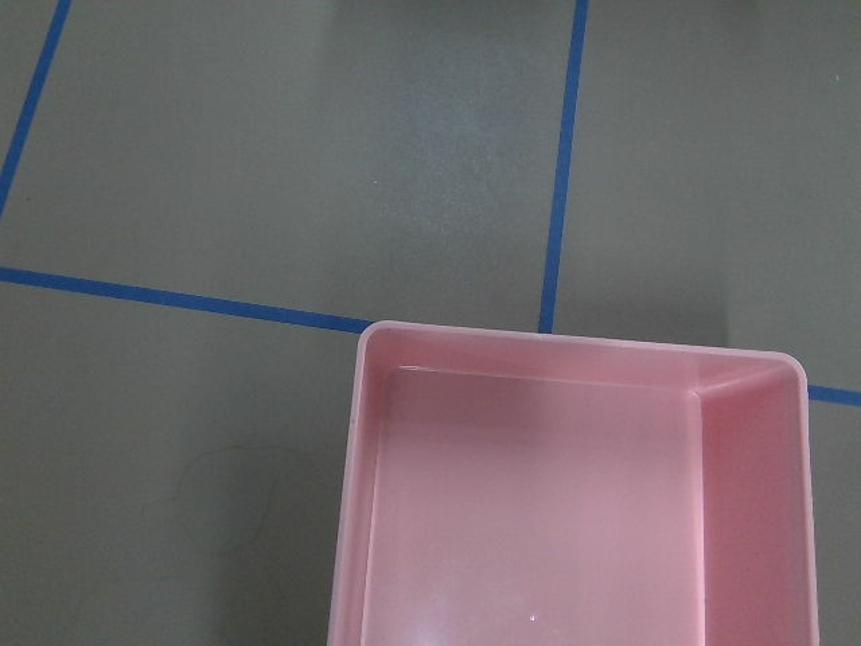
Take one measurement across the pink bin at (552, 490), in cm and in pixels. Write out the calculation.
Actual size ≈ 24.8 cm
Edges: (345, 483), (809, 483)
Size in the image = 809 − 345 = 464 px
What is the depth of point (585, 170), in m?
0.471
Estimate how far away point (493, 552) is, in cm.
41.1
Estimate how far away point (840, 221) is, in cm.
47.1
